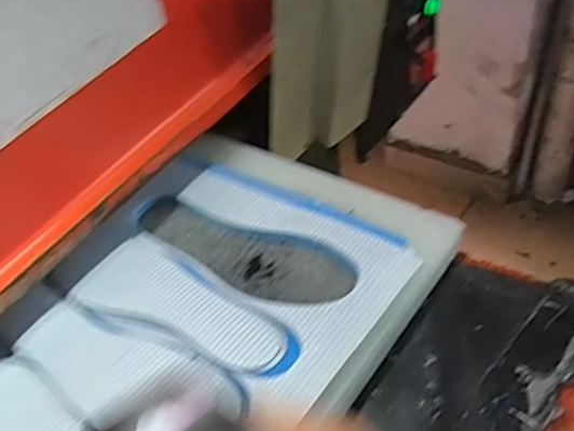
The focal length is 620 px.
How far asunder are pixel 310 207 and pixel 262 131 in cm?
16.6

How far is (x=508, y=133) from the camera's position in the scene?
1.92 meters

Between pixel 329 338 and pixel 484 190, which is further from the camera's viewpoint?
pixel 484 190

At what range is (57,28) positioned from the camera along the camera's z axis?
21.53 inches

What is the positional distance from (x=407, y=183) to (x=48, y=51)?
186.5 cm

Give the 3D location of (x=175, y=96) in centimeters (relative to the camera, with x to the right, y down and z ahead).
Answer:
(-12.3, -13.0, 68.3)

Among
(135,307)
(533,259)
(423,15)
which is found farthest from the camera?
(533,259)

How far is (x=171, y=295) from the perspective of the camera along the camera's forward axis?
613 mm

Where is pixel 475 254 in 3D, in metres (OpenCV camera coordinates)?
(0.596, 0.126, 1.994)

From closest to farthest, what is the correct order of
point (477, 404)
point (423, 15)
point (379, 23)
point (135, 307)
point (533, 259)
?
point (477, 404), point (135, 307), point (379, 23), point (423, 15), point (533, 259)

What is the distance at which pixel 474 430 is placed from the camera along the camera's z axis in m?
0.52

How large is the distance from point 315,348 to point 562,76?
1.48 m

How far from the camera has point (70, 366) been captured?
55.8 centimetres

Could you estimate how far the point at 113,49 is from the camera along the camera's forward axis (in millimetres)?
598

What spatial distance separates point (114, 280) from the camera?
630mm

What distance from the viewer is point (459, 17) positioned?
5.627ft

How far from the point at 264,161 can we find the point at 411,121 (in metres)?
1.41

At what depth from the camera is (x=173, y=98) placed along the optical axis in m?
0.68

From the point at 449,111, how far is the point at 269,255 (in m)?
1.47

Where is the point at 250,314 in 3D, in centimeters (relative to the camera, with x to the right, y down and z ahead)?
(-3.5, 9.5, 58.5)

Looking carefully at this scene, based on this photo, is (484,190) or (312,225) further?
(484,190)

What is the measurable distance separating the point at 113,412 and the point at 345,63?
1.698 ft

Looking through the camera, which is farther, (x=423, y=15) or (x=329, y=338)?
(x=423, y=15)
